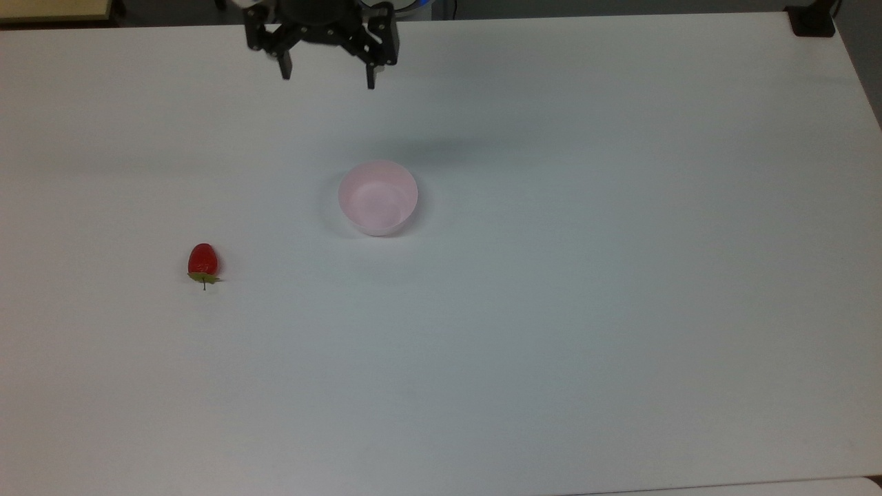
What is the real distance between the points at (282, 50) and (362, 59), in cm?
8.2
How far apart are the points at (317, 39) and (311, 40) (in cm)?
0.7
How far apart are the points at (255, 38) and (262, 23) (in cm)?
2.0
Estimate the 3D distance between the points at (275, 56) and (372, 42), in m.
0.101
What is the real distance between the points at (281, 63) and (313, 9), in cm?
12.1
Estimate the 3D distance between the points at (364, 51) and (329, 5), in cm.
8.2
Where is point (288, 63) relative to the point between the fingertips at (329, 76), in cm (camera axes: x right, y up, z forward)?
-4.2, 1.1, -1.1
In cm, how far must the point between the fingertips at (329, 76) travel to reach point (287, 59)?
4.7
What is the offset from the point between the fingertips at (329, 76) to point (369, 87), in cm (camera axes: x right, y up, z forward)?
4.5, -1.3, -0.7
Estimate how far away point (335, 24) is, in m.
0.585
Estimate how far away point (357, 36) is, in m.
0.617
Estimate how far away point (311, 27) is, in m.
0.591
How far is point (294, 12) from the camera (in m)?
0.542
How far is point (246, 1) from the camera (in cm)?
48.1
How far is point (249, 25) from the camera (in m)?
0.595
